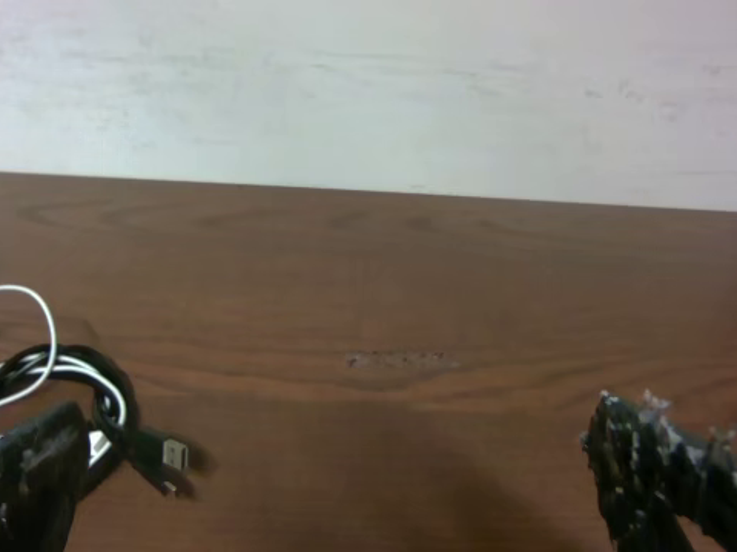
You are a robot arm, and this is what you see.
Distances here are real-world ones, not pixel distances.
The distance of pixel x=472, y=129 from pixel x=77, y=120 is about 45.2 cm.
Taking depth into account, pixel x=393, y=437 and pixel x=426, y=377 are 5.8 cm apart.
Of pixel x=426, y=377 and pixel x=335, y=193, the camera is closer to pixel x=426, y=377.
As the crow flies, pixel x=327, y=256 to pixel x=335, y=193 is 14.4 cm.
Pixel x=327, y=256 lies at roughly 46.9 cm from the camera.
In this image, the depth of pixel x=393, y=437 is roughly 29.9 cm.
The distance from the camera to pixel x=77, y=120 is 54.3 cm.
